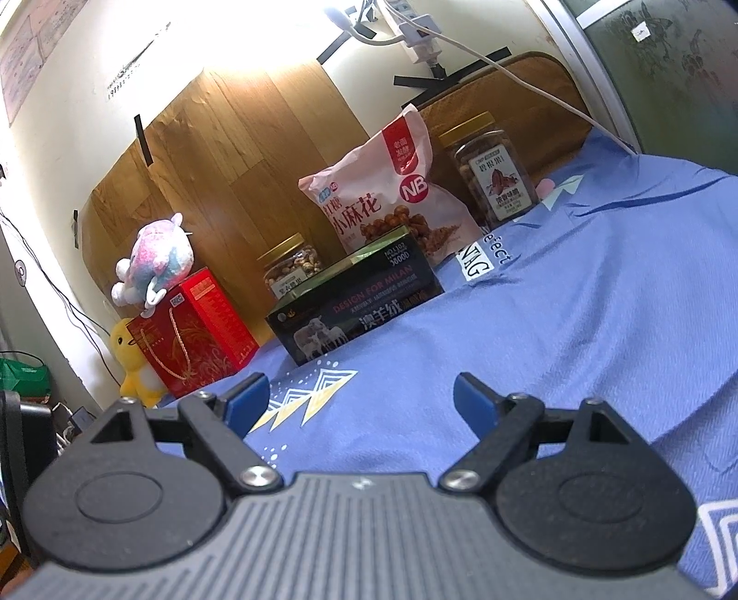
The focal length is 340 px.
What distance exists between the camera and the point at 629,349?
15.5 cm

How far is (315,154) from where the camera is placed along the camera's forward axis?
56.8 centimetres

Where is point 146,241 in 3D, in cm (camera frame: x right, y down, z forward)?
(-40.0, -10.3, 54.4)

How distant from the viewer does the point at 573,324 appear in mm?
203

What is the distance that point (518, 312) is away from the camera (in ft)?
0.857

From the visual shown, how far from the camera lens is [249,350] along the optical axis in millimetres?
646

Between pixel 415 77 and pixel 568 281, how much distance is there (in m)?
0.449

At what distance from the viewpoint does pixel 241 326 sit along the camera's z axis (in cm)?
65.8

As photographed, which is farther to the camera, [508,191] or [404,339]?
[508,191]

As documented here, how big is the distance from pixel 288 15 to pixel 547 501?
72.5 cm

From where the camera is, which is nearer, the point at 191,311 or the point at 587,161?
the point at 587,161

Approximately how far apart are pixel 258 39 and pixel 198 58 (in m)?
0.135

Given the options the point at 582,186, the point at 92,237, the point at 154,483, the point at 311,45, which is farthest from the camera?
the point at 92,237

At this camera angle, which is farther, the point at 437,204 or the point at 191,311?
the point at 191,311

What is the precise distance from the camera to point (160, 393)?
2.146 feet

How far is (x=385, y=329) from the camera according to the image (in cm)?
37.2

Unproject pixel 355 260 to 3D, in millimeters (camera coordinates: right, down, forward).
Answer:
(-7, -50, 472)

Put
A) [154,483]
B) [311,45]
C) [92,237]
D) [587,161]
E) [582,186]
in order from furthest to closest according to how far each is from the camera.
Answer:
[92,237] > [311,45] > [587,161] > [582,186] > [154,483]

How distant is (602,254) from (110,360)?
44.01 inches

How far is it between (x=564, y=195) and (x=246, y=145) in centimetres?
54.0

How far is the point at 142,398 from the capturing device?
0.650 meters

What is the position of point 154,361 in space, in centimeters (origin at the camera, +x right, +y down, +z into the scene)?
(-43.3, 13.5, 61.6)

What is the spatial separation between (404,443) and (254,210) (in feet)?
1.762
